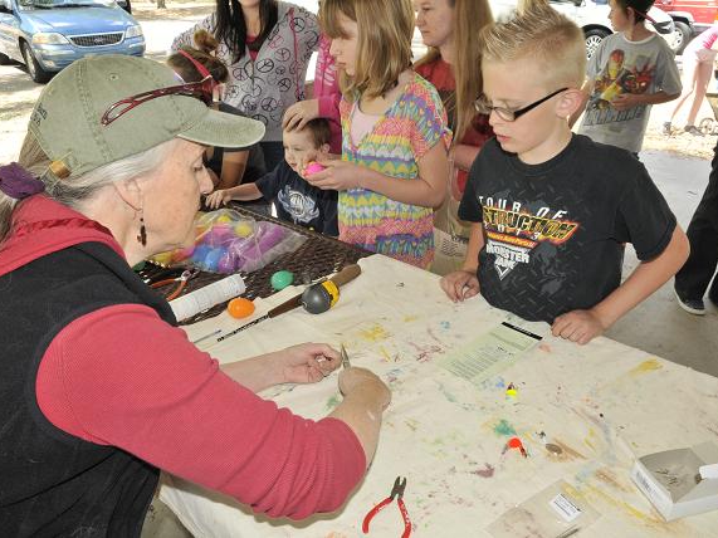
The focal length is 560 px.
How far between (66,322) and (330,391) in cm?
65

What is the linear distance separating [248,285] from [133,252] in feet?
2.25

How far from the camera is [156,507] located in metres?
2.07

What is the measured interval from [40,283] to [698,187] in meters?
5.53

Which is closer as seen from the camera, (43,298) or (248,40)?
(43,298)

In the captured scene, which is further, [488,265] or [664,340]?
[664,340]

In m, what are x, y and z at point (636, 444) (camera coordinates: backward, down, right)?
(-1.10, 0.34, 0.54)

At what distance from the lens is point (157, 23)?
11276 mm

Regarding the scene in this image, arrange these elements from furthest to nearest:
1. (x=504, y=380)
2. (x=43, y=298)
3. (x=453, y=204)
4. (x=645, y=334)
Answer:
(x=645, y=334)
(x=453, y=204)
(x=504, y=380)
(x=43, y=298)

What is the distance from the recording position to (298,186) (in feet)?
8.17

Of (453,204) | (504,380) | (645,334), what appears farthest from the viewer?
(645,334)

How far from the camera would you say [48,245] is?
33.3 inches

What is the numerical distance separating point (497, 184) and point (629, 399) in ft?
2.31

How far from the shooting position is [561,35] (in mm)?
1490

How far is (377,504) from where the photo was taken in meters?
0.99

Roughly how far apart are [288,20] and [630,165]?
82.9 inches

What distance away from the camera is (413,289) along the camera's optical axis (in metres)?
1.67

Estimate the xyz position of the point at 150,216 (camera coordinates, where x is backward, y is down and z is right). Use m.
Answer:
(-1.03, -0.10, -0.38)

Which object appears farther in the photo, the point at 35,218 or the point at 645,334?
the point at 645,334

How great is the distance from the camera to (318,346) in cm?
134

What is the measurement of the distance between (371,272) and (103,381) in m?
1.07

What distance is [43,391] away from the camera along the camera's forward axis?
0.77 meters

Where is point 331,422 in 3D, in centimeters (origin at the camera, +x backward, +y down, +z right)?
(-103, 28, -5)
